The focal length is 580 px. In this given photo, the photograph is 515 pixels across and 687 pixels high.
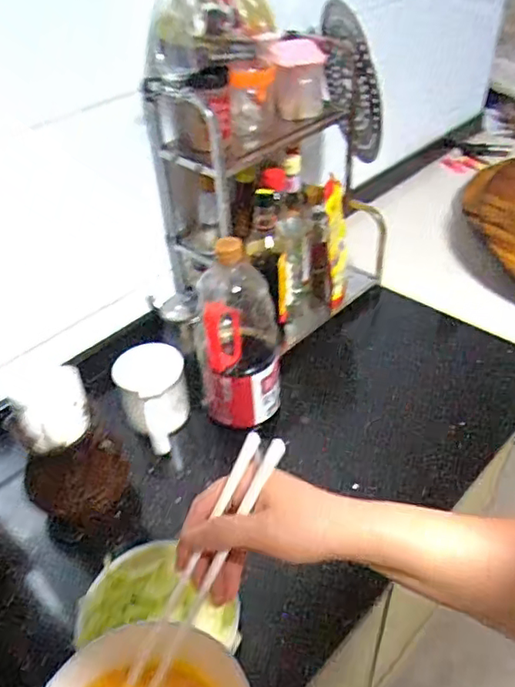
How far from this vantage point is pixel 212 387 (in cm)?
81.1

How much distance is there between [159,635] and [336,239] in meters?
0.79

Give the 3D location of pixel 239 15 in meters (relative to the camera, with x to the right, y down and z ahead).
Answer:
(-0.025, -0.438, 0.790)

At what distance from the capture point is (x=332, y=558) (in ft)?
1.28

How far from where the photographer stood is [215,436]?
0.95m

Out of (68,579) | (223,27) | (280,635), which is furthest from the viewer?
(68,579)

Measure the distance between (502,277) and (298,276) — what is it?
1.200 ft

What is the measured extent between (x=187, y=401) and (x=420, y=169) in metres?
0.91

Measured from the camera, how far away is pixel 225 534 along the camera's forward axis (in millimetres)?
385

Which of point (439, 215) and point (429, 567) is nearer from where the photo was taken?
point (429, 567)

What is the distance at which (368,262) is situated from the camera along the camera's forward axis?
1.14m

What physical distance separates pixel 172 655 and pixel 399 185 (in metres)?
1.25

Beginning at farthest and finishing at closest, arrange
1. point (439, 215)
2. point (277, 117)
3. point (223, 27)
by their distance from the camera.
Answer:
1. point (439, 215)
2. point (277, 117)
3. point (223, 27)

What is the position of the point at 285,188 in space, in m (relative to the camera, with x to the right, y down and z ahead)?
(0.045, -0.256, 0.967)

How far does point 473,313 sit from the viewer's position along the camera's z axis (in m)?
1.02

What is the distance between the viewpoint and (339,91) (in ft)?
3.32

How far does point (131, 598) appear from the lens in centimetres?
59.8

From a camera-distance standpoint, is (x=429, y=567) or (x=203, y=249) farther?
(x=203, y=249)

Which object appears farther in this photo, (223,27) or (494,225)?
(494,225)

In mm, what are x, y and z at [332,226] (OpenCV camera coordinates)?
(131, -203, 1021)

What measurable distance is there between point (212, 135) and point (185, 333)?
0.29m

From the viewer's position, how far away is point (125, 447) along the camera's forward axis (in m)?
0.83

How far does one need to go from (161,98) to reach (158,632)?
0.67m
